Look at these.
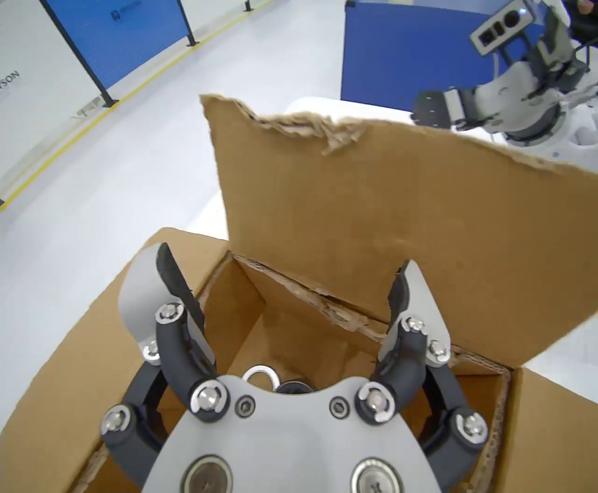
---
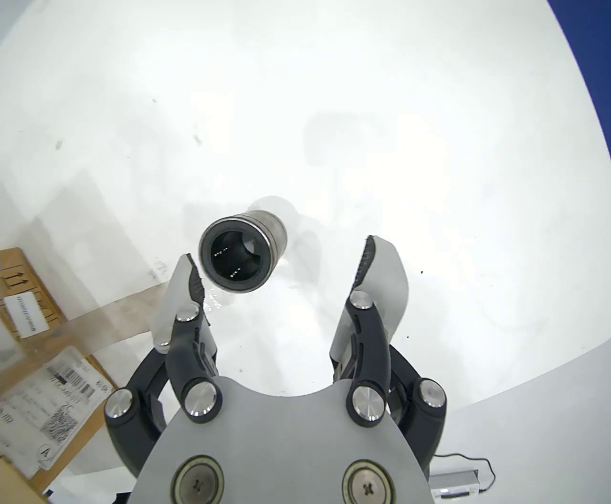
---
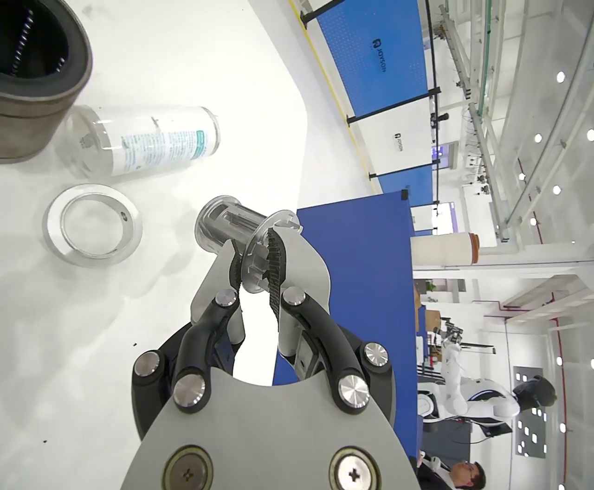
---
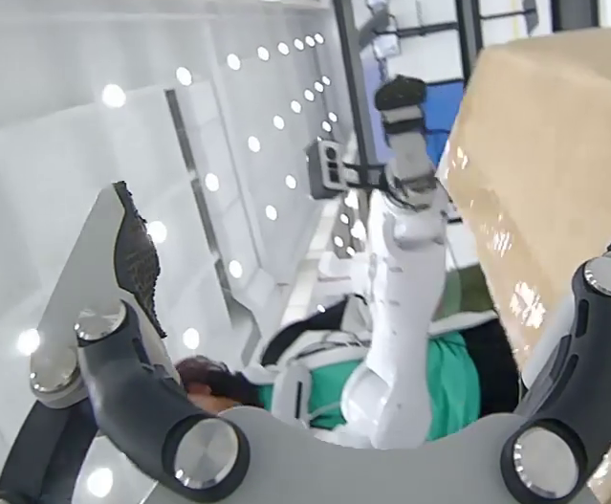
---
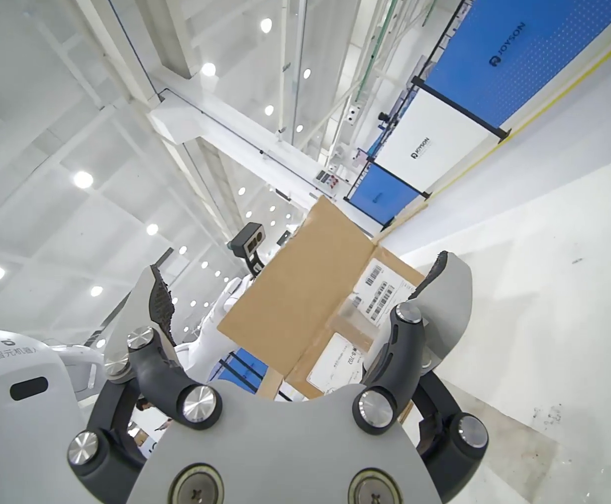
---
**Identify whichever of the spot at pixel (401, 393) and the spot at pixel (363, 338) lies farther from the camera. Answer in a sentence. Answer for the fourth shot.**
The spot at pixel (363, 338) is farther.

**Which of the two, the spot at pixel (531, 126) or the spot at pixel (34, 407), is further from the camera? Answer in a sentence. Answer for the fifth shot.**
The spot at pixel (531, 126) is the farther one.

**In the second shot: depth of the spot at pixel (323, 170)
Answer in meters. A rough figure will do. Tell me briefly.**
Somewhere near 0.2 m.

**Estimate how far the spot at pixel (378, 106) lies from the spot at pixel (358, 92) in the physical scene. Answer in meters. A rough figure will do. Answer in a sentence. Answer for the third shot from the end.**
I'd say 0.4 m.

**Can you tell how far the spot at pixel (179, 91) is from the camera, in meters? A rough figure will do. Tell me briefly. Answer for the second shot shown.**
0.2 m, roughly.

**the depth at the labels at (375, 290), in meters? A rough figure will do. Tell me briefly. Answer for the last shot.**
Roughly 0.3 m.

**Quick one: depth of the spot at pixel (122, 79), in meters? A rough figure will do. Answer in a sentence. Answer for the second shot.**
It's 0.2 m away.

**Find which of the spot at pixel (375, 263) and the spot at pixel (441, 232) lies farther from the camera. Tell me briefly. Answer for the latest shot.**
Probably the spot at pixel (441, 232).

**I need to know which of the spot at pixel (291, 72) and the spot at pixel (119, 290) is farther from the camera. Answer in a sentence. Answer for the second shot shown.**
The spot at pixel (119, 290) is further.

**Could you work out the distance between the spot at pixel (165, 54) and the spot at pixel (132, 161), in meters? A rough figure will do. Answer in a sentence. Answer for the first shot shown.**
I get 1.9 m.

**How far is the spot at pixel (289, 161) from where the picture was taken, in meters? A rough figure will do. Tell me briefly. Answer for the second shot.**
Roughly 0.2 m from the viewpoint.

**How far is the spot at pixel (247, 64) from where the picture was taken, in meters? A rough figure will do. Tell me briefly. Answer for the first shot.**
Looks like 2.3 m.

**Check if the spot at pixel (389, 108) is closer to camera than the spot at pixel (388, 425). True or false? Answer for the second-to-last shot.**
true

